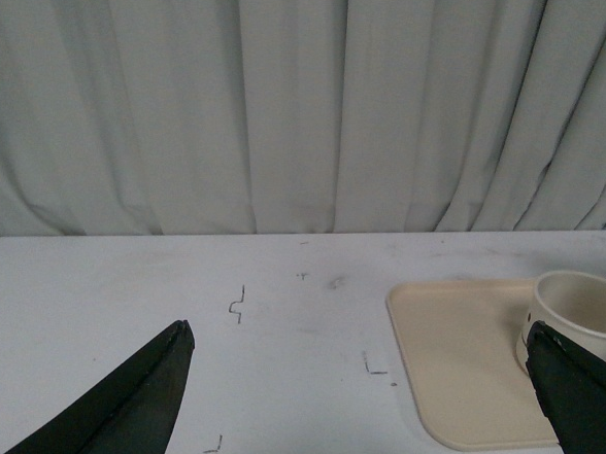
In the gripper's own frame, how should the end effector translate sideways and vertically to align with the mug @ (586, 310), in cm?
25.9 cm to the right, 19.1 cm down

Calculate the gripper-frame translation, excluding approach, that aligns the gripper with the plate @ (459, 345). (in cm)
14.6 cm to the right, 24.7 cm down

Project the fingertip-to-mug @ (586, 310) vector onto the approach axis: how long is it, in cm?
23.2 cm

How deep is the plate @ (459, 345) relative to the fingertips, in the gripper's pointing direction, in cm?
24.2 cm

